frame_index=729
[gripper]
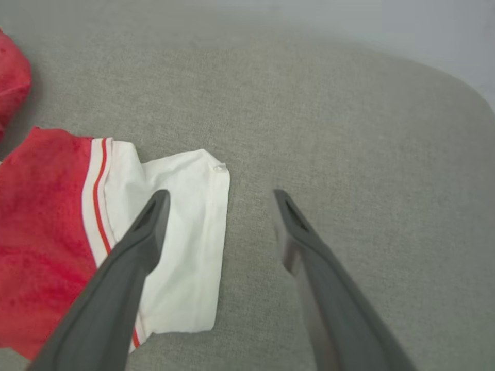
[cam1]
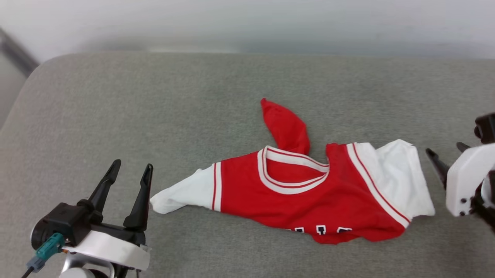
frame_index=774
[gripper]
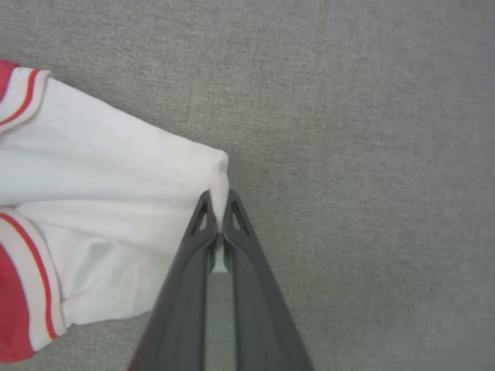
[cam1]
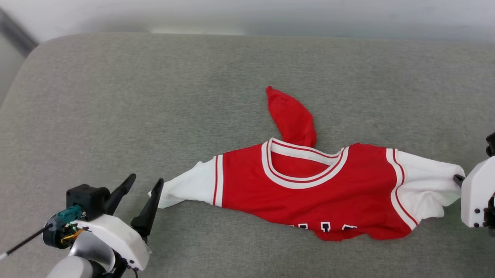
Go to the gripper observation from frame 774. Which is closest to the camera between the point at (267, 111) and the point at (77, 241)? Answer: point at (77, 241)
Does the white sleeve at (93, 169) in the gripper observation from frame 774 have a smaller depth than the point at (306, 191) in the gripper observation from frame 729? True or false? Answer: true
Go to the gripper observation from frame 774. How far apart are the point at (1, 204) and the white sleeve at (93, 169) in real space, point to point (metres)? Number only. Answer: 0.049
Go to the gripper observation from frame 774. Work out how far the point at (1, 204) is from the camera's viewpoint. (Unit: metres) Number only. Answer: 0.104
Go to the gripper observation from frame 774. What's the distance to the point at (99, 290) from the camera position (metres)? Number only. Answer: 0.110
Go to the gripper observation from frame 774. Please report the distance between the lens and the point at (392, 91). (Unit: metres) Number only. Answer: 0.153
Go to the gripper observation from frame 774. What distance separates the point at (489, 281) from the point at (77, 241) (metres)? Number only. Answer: 0.231
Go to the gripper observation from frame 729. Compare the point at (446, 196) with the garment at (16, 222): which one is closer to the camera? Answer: garment at (16, 222)
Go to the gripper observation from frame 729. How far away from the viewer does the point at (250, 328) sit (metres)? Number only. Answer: 0.189
